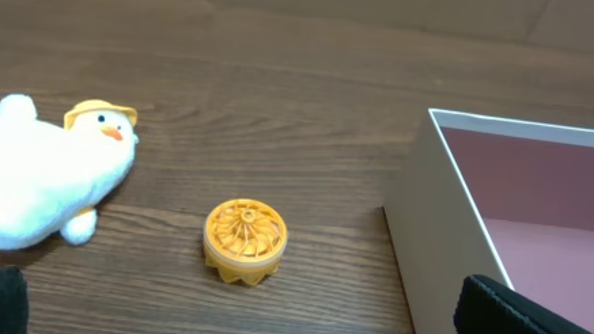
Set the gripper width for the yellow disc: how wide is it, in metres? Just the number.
0.049
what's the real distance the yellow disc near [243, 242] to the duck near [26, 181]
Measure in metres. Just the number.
0.127
